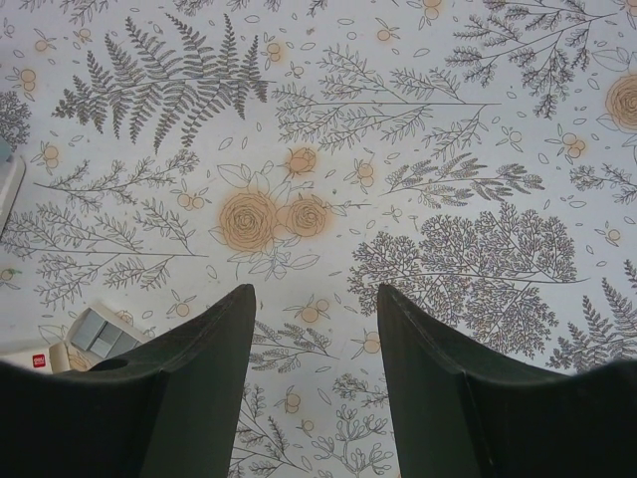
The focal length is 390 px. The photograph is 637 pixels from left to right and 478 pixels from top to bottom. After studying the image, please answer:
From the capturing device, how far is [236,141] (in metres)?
0.276

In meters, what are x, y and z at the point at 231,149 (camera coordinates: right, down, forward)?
(-0.062, -0.066, 0.276)

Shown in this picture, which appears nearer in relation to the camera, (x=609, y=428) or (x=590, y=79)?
(x=609, y=428)

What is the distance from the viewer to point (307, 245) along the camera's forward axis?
271 millimetres

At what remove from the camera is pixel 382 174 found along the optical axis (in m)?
0.271

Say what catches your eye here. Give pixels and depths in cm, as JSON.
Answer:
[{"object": "tray", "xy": [107, 334], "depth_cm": 26.5}]

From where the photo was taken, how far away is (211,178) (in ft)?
0.904

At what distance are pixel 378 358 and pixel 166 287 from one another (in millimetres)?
155

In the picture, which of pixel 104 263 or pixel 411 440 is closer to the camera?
pixel 411 440

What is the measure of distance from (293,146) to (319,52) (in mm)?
70

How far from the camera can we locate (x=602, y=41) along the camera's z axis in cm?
26.8

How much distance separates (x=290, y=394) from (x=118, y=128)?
0.736ft

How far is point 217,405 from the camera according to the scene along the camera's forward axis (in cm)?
9.5

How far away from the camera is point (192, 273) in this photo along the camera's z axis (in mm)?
274

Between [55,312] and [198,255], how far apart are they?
0.112 m

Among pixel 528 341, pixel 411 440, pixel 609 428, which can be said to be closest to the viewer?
pixel 609 428

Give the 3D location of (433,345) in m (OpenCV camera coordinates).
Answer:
(0.026, 0.023, 0.087)

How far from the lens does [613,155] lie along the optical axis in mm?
265
